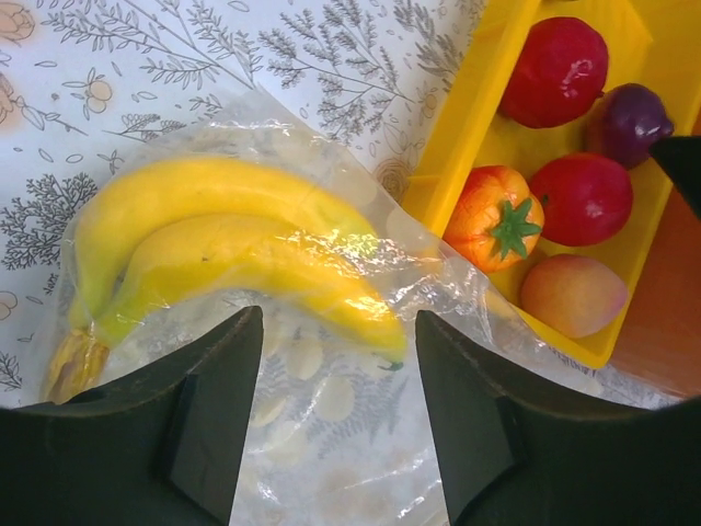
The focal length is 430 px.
If this photo were mirrored left to right, would the red fruit at pixel (583, 191) end up on the right half?
A. yes
B. no
B
If you crop this photo a little at a time from the bottom edge, which of the red fruit at pixel (583, 191) or the peach gets cut off first?
A. the peach
B. the red fruit
A
Measuring the red fruit at pixel (583, 191)'s sideways offset from the gripper along the camera's left-to-right axis, is it negative or positive?
A. negative
B. positive
B
Is the peach lost if only the right half of the frame is kept?
A. no
B. yes
A
